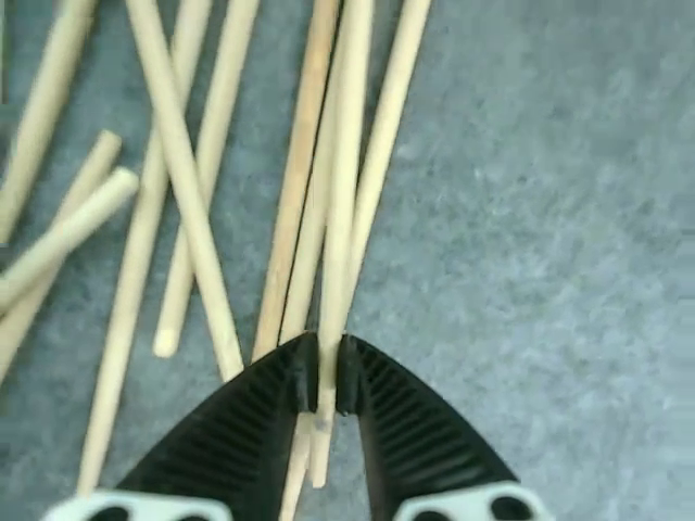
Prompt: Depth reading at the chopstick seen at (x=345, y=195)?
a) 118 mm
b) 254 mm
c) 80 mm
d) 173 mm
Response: a) 118 mm

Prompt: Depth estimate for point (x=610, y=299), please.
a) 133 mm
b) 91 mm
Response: a) 133 mm

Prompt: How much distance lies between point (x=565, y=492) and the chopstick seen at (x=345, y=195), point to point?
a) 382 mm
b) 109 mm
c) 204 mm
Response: b) 109 mm

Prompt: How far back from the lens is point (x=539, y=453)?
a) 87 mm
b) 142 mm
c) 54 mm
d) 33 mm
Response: b) 142 mm

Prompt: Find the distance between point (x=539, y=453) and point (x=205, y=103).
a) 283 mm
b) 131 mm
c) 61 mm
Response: b) 131 mm

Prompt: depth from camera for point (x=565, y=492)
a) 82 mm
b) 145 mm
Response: b) 145 mm

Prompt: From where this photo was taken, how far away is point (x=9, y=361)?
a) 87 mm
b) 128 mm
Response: b) 128 mm

